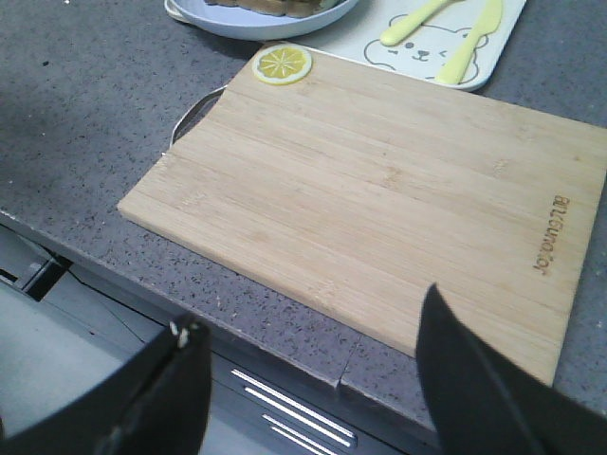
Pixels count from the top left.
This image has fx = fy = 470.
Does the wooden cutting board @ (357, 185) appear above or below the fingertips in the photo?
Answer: Above
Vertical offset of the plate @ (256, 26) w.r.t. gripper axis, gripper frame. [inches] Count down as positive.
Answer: -3.3
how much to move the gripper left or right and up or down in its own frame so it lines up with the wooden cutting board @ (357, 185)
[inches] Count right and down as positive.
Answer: 1.6, 1.4
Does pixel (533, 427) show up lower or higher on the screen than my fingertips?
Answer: Lower
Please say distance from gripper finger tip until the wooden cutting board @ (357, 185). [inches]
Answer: 10.3
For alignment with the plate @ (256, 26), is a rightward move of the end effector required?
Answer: No
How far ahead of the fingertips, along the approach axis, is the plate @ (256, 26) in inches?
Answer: 15.3
